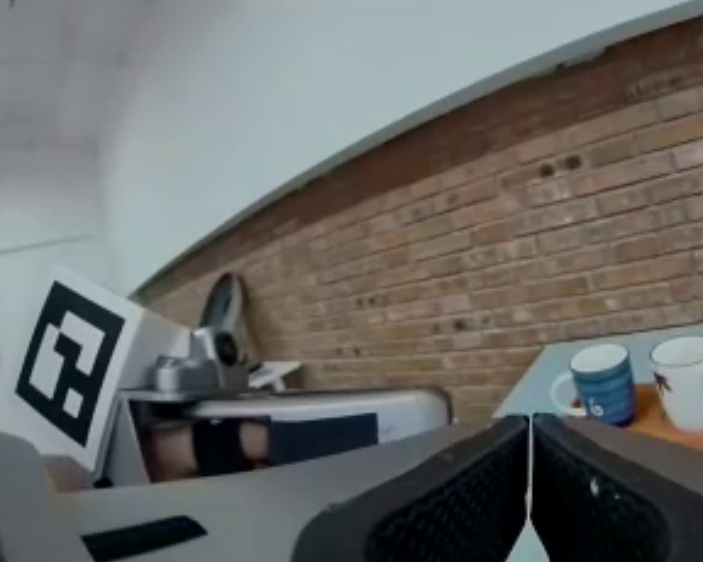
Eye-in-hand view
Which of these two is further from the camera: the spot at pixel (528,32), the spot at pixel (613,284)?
The spot at pixel (613,284)
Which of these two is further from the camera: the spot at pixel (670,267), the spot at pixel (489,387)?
The spot at pixel (489,387)
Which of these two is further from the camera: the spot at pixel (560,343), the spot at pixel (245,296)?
The spot at pixel (245,296)
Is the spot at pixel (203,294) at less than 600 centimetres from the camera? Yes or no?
Yes
